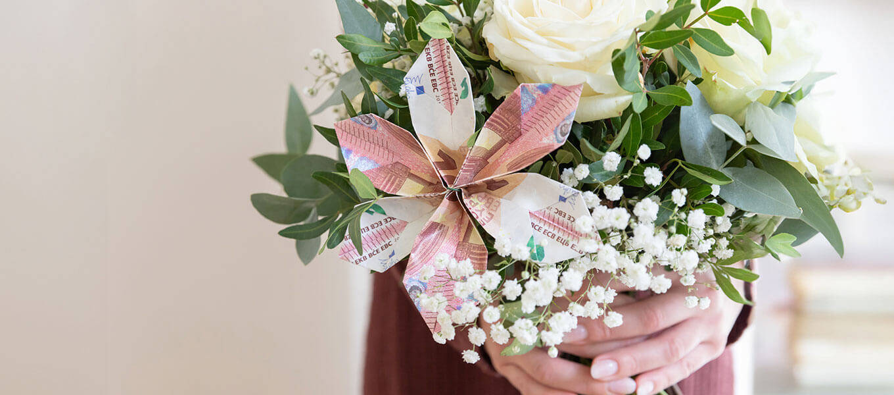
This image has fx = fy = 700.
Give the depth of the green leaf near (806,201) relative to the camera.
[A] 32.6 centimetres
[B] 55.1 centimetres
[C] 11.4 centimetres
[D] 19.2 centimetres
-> [A]
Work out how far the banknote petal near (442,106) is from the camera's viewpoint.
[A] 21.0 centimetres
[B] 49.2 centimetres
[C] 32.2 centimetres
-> [C]
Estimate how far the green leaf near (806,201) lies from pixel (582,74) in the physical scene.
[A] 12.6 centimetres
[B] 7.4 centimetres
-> [A]
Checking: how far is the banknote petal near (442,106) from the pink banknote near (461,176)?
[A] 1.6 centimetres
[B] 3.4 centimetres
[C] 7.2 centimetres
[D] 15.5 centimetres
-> [B]
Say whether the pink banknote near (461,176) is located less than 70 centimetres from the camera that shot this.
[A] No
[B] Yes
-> [B]
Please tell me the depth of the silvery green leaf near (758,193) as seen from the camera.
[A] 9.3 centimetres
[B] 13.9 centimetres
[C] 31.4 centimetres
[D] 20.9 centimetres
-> [C]
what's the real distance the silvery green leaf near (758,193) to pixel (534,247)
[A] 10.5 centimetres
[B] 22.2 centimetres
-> [A]
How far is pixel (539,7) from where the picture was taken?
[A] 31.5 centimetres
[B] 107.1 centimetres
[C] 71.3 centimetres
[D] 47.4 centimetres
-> [A]
